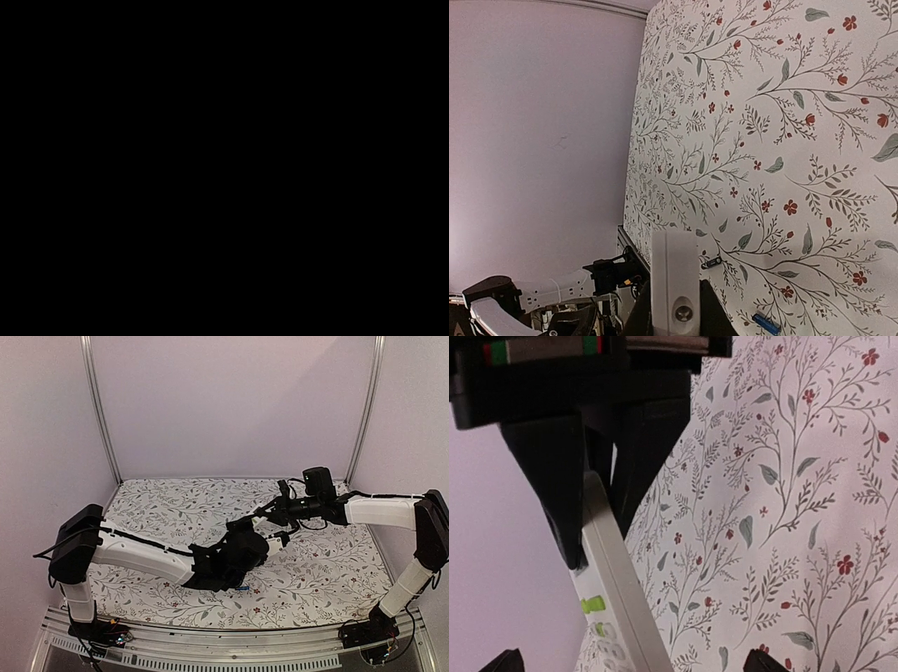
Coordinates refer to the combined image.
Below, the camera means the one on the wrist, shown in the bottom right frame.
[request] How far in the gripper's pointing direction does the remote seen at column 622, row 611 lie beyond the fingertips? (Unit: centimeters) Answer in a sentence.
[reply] The approach depth from the fingertips to the remote seen at column 622, row 611 is about 1.6 cm.
